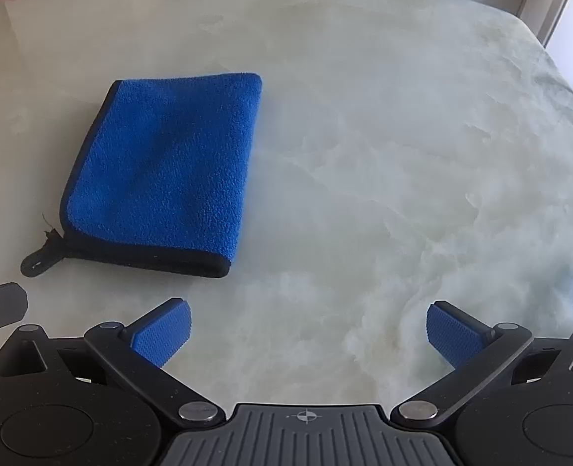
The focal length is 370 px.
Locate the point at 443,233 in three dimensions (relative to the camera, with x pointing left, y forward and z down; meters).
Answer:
(-0.120, 0.266, 0.001)

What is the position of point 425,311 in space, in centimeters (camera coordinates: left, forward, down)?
(-9.2, 23.3, 5.3)

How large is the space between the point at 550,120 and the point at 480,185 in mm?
190

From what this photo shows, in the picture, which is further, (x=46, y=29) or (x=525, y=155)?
(x=46, y=29)

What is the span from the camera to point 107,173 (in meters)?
0.25

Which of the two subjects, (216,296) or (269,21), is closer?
(216,296)

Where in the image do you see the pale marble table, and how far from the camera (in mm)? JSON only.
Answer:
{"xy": [407, 138], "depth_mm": 320}

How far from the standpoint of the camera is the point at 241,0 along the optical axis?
466 mm

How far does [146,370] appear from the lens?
7.4 centimetres

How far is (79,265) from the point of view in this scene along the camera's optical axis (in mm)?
241

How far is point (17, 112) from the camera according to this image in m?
0.33

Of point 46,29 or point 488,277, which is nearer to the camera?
point 488,277

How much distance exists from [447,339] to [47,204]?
30.7cm

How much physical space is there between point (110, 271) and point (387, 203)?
0.21 m

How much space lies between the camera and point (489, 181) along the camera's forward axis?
11.68 inches

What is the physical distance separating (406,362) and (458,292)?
0.07 meters

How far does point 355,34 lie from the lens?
422 mm

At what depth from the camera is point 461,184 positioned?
29.3cm
